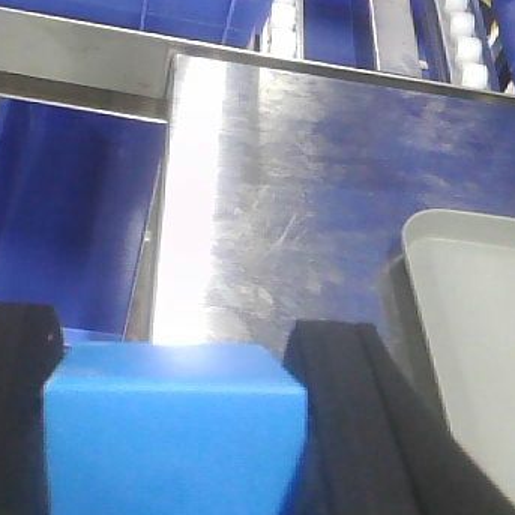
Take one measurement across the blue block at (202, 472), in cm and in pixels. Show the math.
Actual size ≈ 3.1 cm
Opposite edges: (48, 469), (295, 475)
Apparent size = √((295 − 48)² + (475 − 469)²) = 247 px
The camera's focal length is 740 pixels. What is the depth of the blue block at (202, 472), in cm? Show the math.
Depth = focal length × actual size / apparent size = 740 × 3.1 / 247 = 9.3 cm
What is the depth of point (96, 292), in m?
1.11
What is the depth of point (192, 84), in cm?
52.6
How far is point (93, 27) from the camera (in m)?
0.57
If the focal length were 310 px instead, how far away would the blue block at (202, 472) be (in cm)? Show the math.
Depth = focal length × actual size / apparent size = 310 × 3.1 / 247 = 3.9 cm
